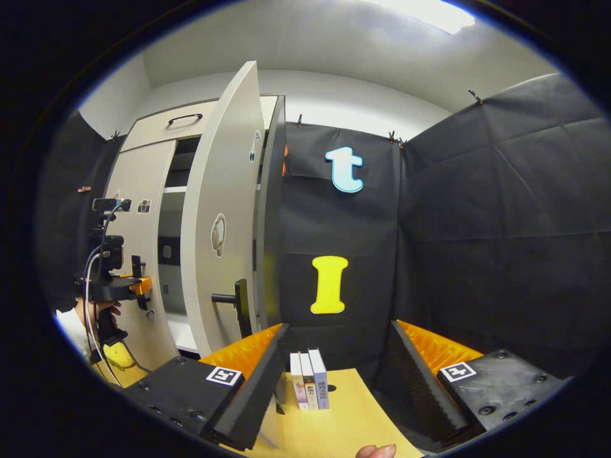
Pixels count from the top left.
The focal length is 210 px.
The spot at pixel (499, 203) is at a depth of 43.1cm.
Measured from the camera, the spot at pixel (414, 228) is 89.5cm away.
Along the optical axis, the spot at pixel (359, 139) is offset behind the spot at pixel (189, 206) by 90.2cm.
The real-world distance between the spot at pixel (422, 208) and the spot at pixel (421, 259) is approximately 27.5cm.
The distance separating the spot at pixel (218, 232) and the spot at pixel (189, 206) is roughly 6.6cm.
